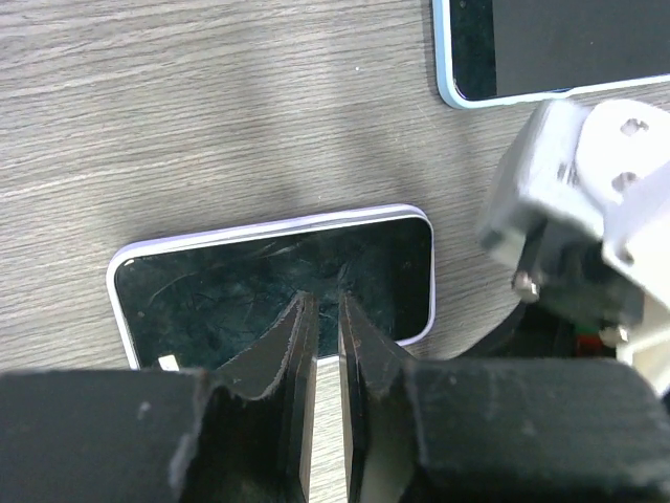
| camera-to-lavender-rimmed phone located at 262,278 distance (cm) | 19.2 |
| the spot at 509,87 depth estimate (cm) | 19.7 |
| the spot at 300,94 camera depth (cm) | 18.5 |
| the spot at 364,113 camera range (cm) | 19.4 |
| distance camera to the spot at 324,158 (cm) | 19.5 |
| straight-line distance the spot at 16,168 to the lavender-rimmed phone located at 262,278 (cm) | 11.0 |
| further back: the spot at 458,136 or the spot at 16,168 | spot at 458,136 |
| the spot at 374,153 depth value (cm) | 20.1 |
